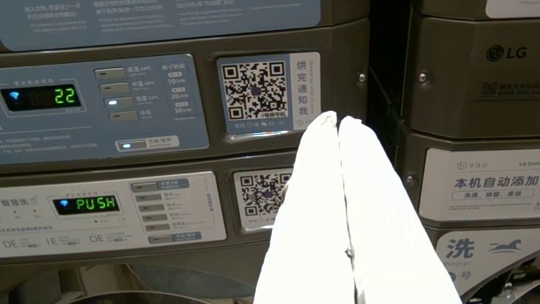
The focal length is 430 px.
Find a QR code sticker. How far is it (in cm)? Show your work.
Pixel: (254, 80)
Edge pixels: (225, 92), (287, 88)
Span in pixels = √((287 − 225)² + (92 − 88)²) = 62 px
Physical span ≈ 6.2 cm
Depth = focal length × physical span ÷ span in pixels = 430 × 6.2 ÷ 62 = 43.0 cm
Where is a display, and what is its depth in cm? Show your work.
Pixel: (43, 97)
Edge pixels: (4, 100), (77, 95)
Span in pixels = √((77 − 4)² + (100 − 95)²) = 73 px
Physical span ≈ 7.1 cm
Depth = focal length × physical span ÷ span in pixels = 430 × 7.1 ÷ 73 = 41.8 cm
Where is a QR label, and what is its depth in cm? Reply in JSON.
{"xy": [259, 185], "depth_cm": 49.7}
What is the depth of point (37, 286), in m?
0.585
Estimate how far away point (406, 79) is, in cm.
47.5
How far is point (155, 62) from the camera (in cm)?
39.8
